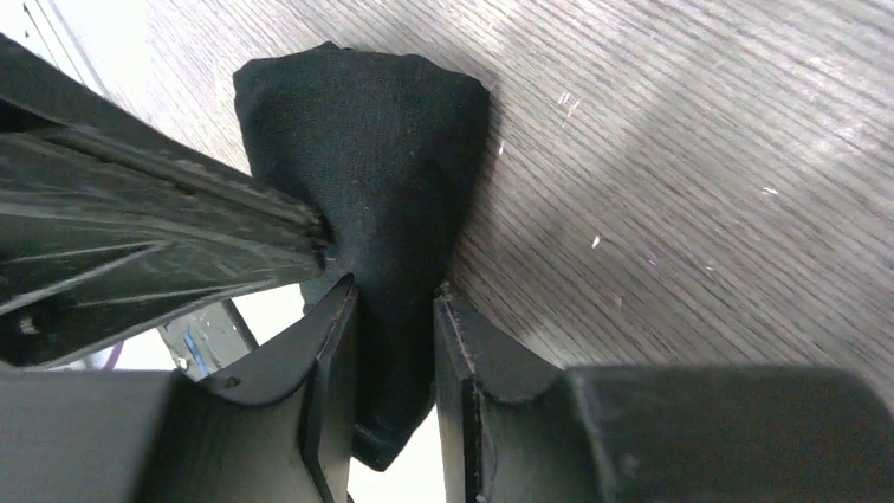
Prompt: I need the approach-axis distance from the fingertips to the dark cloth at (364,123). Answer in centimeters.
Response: 2.1 cm

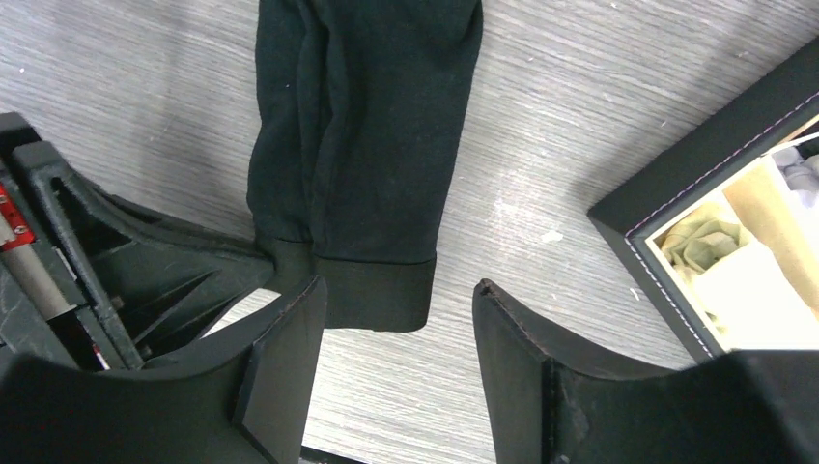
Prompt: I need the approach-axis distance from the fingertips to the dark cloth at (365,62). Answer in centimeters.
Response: 10.5 cm

